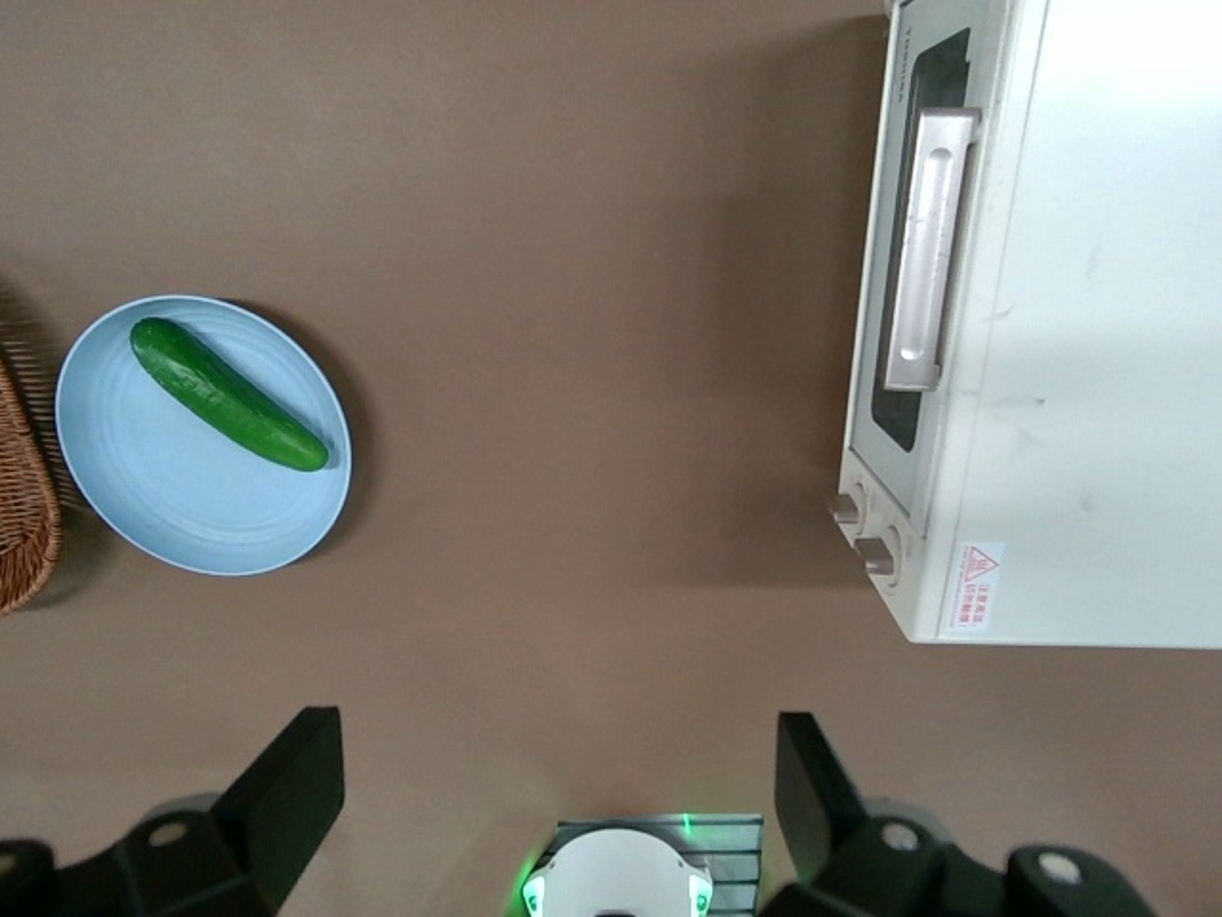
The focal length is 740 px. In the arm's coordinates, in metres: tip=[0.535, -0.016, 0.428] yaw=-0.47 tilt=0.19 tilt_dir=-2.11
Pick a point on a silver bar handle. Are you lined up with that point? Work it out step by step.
Silver bar handle: at (944, 128)
Spot straight below the gripper: (614, 355)
Error right in the picture ≈ 0.160 m
Error up in the picture ≈ 0.136 m
Picture right, in the arm's axes = (cos(yaw), sin(yaw)) = (cos(-0.47), sin(-0.47)) = (0.892, -0.453)
Picture up, in the arm's axes = (-sin(yaw), cos(yaw)) = (0.453, 0.892)
Move = error right × picture right + error up × picture up = 0.160 × (0.892, -0.453) + 0.136 × (0.453, 0.892) = (0.204, 0.049) m
New position = tip + move = (0.535, -0.016) + (0.204, 0.049) = (0.739, 0.033) m
Length of the move = √(0.204² + 0.049²) = 0.210 m
Lined up (within 0.02 m)? 0.210 ≥ 0.02, so no
